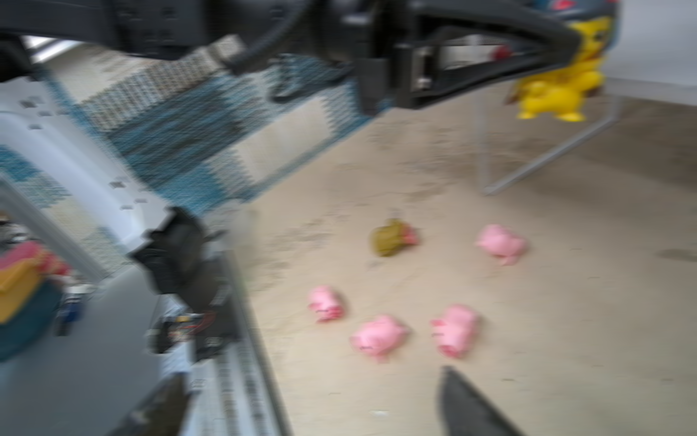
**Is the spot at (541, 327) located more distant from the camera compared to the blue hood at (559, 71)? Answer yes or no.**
yes

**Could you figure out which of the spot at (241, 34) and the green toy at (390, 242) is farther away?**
the green toy at (390, 242)

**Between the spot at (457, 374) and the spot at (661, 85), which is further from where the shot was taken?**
the spot at (661, 85)

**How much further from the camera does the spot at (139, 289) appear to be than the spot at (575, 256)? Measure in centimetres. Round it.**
22 centimeters

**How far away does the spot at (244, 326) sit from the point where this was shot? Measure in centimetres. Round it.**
39 centimeters

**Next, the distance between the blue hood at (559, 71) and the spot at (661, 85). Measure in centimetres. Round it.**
10 centimeters

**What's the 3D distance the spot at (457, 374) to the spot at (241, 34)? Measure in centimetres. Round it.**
23 centimeters

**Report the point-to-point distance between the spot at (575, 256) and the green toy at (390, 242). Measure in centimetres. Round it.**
18 centimeters

